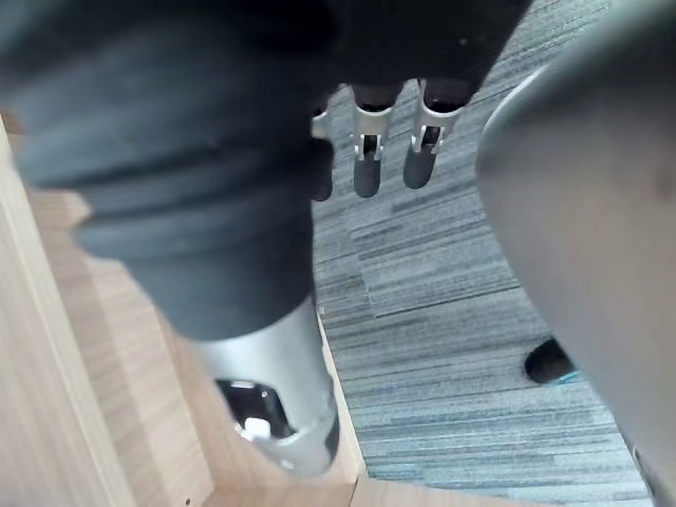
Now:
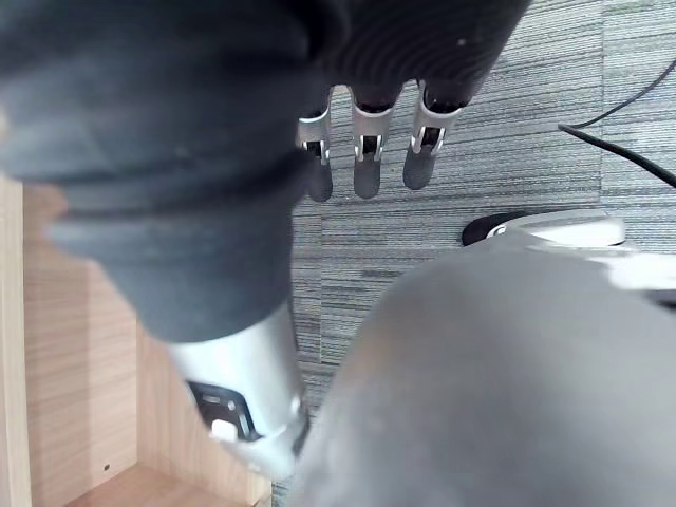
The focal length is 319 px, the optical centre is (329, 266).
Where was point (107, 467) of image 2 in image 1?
[188, 501]
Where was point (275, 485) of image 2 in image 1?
[368, 457]
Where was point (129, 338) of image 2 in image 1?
[165, 363]
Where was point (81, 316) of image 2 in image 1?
[109, 352]
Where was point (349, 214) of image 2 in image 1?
hidden
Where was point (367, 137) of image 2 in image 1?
on the gripper
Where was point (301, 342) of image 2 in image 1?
[348, 305]
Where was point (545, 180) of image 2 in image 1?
[557, 45]
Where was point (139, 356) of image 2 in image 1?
[182, 378]
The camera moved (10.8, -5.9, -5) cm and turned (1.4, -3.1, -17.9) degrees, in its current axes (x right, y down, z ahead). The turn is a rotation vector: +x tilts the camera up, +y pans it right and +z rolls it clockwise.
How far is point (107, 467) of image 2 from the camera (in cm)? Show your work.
Same point in image 1: (188, 501)
Lens distortion: small
With the camera's turn undone = (188, 501) rotated by (-1.4, 3.1, 17.9) degrees = (141, 454)
Disparity in x = 141 - 107 = 34 px
Pixels from centre = 141 - 329 = -188 px
Depth = (focal length * move right - pixels from centre * move ahead) / disparity = (319 * 10.8 - (-188) * (-5)) / 34 = (3445.2 - 940) / 34 = 2505.2 / 34 = 73.7 cm
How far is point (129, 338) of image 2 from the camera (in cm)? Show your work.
Same point in image 1: (165, 363)
Lens distortion: small
With the camera's turn undone = (165, 363) rotated by (-1.4, 3.1, 17.9) degrees = (163, 317)
Disparity in x = 163 - 129 = 34 px
Pixels from centre = 163 - 329 = -166 px
Depth = (focal length * move right - pixels from centre * move ahead) / disparity = (319 * 10.8 - (-166) * (-5)) / 34 = (3445.2 - 830) / 34 = 2615.2 / 34 = 76.9 cm
